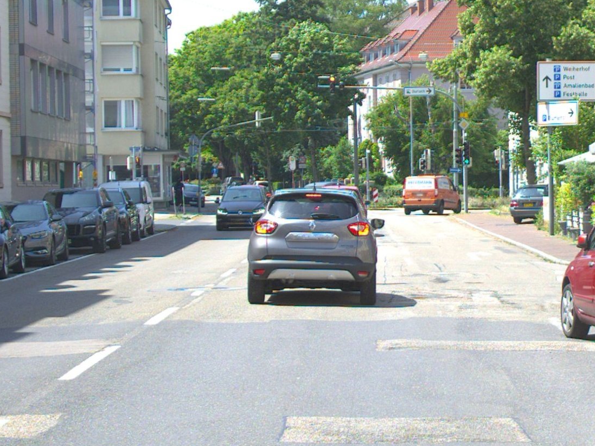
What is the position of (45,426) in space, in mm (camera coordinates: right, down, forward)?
(-1637, 1314, 12174)

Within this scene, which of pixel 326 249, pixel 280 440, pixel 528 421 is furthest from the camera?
pixel 326 249

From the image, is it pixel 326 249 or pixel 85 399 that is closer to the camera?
pixel 85 399

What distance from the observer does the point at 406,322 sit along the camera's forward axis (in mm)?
21755

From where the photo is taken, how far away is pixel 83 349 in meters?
17.9

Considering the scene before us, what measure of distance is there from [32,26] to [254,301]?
1332 inches

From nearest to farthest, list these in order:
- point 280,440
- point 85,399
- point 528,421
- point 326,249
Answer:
point 280,440
point 528,421
point 85,399
point 326,249

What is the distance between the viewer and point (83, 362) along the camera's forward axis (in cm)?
1669

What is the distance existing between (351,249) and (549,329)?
4426 mm

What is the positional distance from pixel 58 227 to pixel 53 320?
59.9ft

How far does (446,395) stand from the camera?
552 inches

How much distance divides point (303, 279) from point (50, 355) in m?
7.12

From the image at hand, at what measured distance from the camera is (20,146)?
5586 cm

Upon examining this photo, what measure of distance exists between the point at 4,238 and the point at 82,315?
473 inches

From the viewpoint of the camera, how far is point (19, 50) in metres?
55.8

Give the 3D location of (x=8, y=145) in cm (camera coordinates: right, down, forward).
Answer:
(-828, -221, 5369)

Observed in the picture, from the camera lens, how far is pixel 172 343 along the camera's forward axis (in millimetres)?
18564

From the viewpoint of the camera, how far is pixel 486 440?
37.3 ft

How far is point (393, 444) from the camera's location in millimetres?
11358

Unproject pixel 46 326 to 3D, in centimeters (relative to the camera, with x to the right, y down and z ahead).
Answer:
(-288, 118, 2143)

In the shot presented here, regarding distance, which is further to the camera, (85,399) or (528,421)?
(85,399)

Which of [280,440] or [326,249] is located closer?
[280,440]

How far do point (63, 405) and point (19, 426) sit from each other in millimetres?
1175
